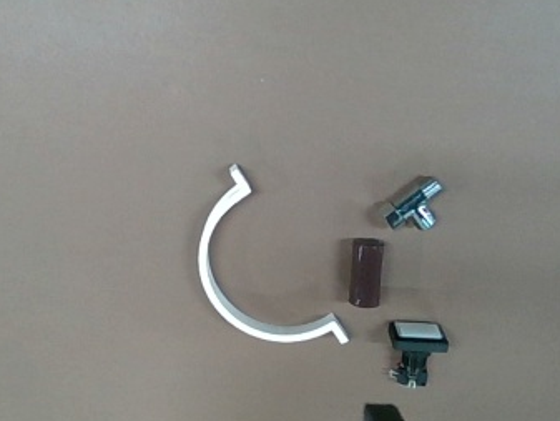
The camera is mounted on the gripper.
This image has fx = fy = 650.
The camera sees point x=452, y=168 at a depth of 0.62 meters.
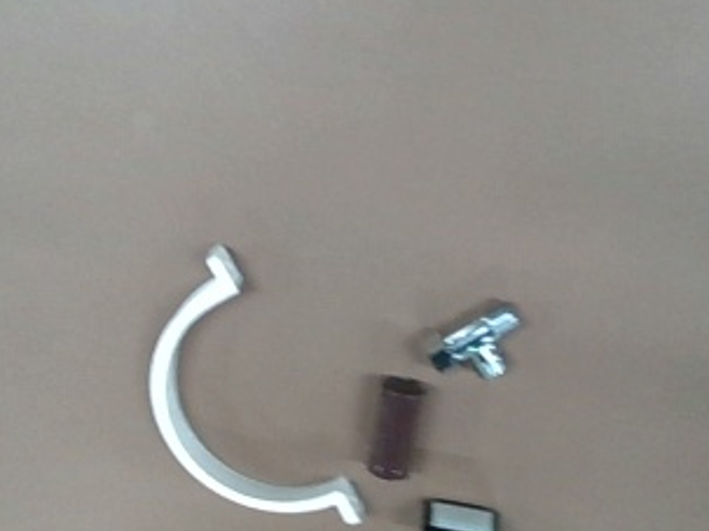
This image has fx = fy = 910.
The camera sees point x=602, y=412 at a depth of 0.58 meters.
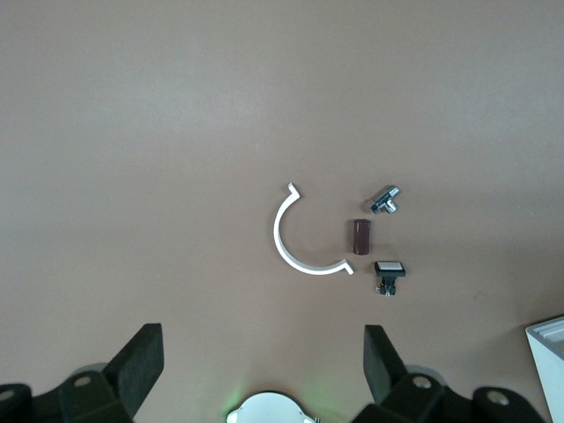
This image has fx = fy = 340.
The camera sees point x=264, y=71 at a depth of 0.58 meters.
